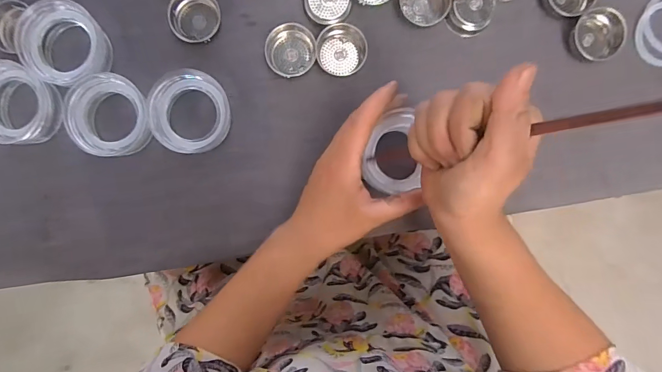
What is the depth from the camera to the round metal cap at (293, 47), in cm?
33.7
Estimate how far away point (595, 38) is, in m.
0.334
